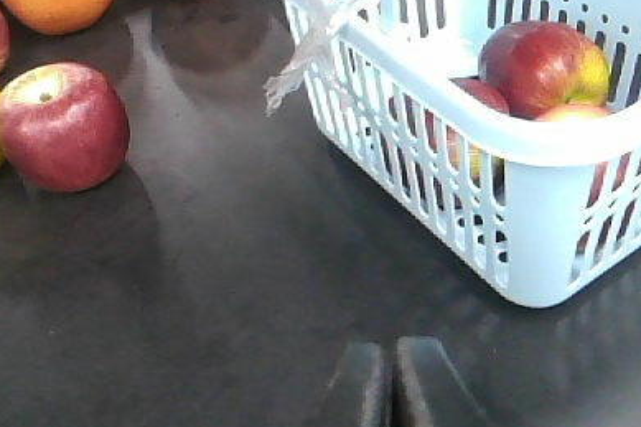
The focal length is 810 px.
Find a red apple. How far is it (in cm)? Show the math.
Position in the image: (536, 61)
Opposite edges: (480, 69), (608, 69)
Size in the image = 608 − 480 = 128 px
Actual size ≈ 7.8 cm
Distance = focal length × actual size ÷ size in the image = 810 × 7.8 ÷ 128 = 49.4 cm
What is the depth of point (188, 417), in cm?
41.7
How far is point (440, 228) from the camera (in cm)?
45.9
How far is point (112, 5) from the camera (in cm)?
70.5
